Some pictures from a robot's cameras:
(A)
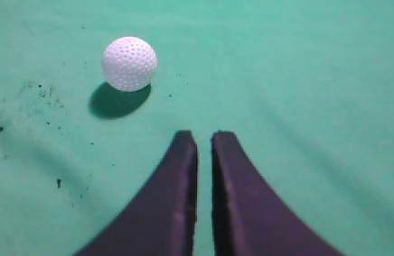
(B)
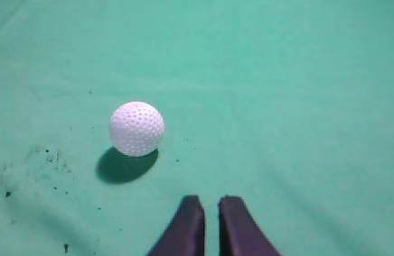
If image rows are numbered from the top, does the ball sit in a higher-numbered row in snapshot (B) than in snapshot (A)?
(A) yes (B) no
A
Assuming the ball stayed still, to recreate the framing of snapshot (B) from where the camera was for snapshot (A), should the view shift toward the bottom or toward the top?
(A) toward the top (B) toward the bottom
A
